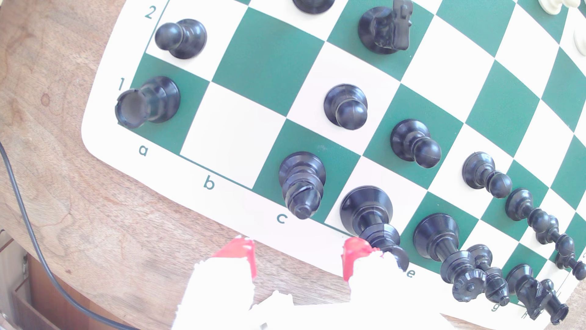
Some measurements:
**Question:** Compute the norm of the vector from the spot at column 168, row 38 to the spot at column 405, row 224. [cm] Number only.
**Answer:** 14.0

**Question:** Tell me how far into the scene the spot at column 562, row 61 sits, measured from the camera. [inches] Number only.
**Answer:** 6.2

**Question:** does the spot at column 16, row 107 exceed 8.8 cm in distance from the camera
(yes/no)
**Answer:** yes

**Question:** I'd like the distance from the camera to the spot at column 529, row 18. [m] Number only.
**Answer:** 0.150

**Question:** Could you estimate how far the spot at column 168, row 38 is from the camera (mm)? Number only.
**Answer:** 125

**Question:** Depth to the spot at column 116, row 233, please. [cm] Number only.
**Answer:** 18.3

